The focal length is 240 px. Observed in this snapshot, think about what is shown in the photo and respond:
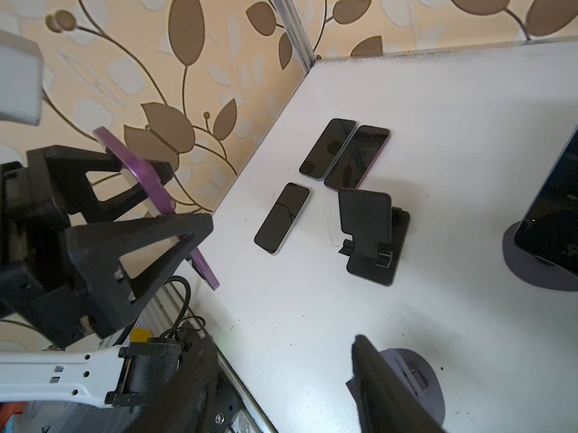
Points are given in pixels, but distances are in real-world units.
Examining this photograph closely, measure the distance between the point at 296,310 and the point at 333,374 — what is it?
3.94 inches

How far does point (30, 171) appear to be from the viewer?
5.11 inches

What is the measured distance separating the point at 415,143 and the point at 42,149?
0.49 m

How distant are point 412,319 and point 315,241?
185 mm

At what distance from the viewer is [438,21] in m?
0.47

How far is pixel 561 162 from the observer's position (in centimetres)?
21.7

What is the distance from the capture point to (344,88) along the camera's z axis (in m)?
0.60

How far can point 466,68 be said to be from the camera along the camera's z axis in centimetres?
45.8

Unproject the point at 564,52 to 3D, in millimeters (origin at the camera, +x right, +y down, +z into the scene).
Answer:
(429, -238, 387)

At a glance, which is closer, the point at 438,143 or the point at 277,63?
the point at 438,143

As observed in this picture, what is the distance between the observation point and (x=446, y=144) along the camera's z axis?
0.41 metres

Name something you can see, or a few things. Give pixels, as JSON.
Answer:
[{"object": "purple phone", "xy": [138, 167]}]

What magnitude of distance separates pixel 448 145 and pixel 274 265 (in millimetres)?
355

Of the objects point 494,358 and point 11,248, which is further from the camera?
point 494,358

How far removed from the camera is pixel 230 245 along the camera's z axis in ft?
1.80

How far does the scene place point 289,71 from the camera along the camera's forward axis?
713 millimetres

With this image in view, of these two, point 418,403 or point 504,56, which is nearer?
point 418,403

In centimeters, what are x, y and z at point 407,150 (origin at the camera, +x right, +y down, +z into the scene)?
(21.2, -11.1, 44.2)
